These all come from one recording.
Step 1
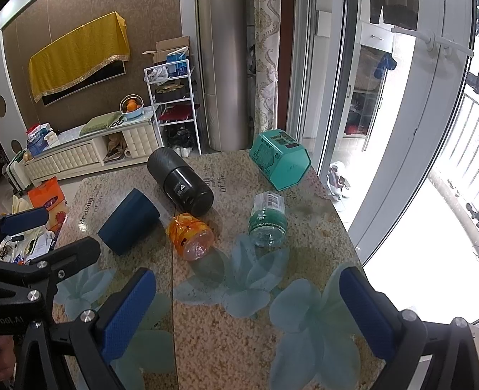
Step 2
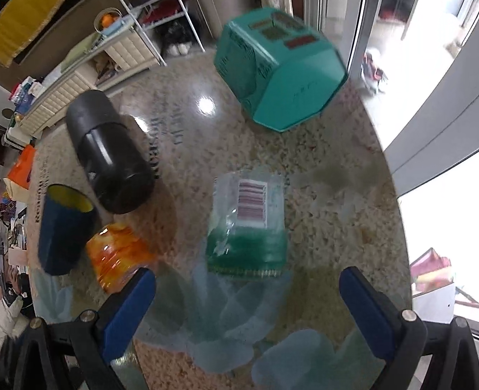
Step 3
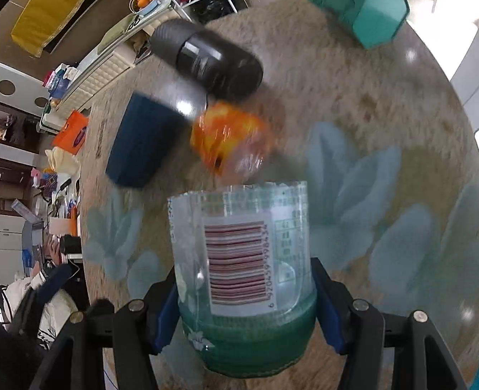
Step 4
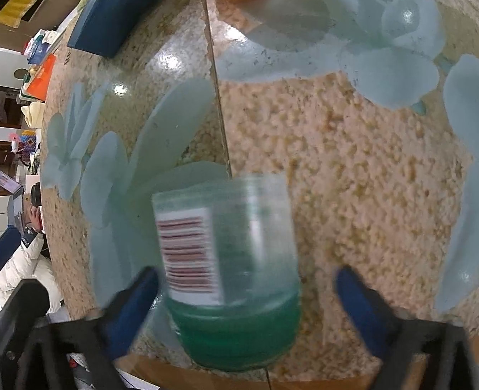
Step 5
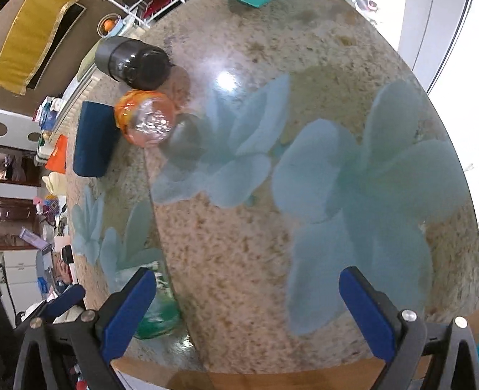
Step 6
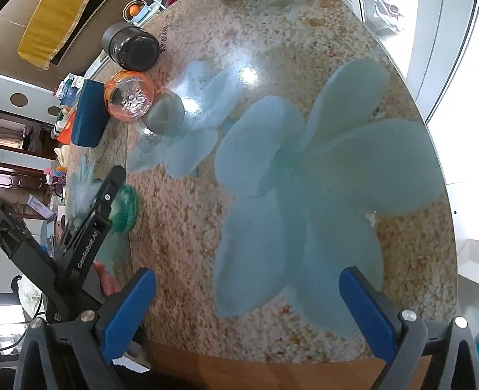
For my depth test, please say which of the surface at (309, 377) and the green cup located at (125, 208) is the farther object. The green cup located at (125, 208).
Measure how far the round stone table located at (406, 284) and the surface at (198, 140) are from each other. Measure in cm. 21 centimeters.
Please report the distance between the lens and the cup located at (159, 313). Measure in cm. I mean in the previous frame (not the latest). 21 centimeters.
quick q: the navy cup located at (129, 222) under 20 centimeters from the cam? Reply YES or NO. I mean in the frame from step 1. NO.
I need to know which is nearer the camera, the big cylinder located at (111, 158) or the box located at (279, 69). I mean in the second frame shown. The box.
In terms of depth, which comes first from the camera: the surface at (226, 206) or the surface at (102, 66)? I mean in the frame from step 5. The surface at (226, 206).
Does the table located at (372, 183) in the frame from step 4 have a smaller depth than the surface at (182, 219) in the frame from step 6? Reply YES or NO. YES.
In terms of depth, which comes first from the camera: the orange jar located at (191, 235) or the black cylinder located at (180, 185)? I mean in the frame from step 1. The orange jar.
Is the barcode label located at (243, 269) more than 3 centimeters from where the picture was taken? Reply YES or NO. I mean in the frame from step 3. YES.
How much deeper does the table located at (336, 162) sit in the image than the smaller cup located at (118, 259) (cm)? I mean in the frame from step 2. 4 centimeters.
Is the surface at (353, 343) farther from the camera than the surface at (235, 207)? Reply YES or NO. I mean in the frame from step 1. NO.
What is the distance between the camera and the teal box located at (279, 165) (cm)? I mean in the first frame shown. 40 centimeters.
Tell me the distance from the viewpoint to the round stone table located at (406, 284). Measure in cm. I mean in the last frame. 11 centimeters.
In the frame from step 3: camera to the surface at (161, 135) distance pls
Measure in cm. 28 centimeters.
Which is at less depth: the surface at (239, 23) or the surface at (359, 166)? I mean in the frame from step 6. The surface at (359, 166).
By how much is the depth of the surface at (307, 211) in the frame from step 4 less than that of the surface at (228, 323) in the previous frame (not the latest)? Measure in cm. 8 centimeters.
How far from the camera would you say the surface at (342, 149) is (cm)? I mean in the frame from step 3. 20 centimeters.
